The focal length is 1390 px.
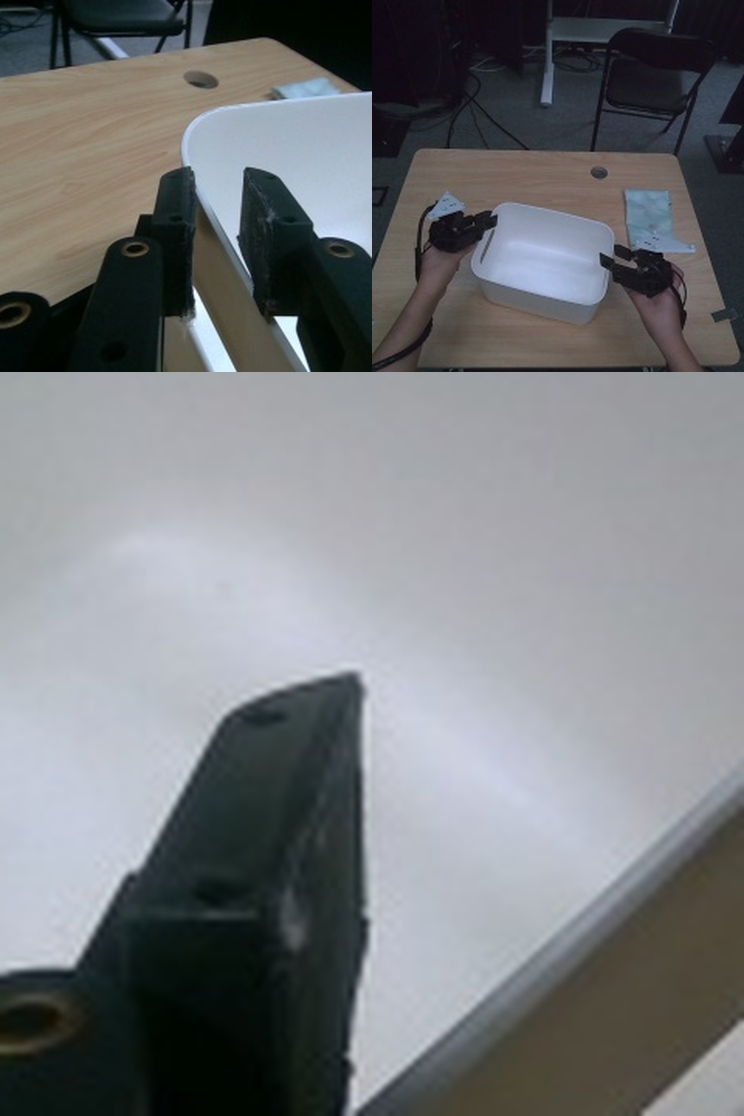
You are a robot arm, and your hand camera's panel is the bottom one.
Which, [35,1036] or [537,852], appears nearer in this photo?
[35,1036]

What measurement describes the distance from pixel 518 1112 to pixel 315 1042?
0.024 metres

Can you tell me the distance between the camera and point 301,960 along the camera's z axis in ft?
0.252

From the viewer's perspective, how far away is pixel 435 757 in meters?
0.278

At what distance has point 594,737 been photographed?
0.257 meters

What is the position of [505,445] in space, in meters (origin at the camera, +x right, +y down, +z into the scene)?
(0.023, -0.051, 0.237)

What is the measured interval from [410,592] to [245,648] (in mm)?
40

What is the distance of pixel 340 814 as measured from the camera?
0.092 meters

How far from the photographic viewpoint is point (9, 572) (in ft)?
1.041

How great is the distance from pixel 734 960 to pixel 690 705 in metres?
0.123

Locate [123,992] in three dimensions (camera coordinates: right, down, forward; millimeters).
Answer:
(-12, 13, 71)

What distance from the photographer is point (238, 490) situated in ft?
1.000

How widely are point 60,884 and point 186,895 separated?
20.7cm

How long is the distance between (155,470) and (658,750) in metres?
0.136

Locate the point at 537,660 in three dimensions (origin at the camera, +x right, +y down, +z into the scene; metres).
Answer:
(0.032, -0.016, 0.262)

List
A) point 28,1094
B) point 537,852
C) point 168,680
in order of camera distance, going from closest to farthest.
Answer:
point 28,1094, point 537,852, point 168,680

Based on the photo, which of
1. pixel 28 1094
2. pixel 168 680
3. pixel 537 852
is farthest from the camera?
pixel 168 680

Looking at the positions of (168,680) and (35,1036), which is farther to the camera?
(168,680)

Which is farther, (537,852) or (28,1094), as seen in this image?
(537,852)

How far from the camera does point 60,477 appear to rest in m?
0.315

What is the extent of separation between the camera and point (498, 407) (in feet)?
0.761

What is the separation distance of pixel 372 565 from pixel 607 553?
70 millimetres

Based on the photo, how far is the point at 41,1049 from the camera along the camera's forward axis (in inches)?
2.66
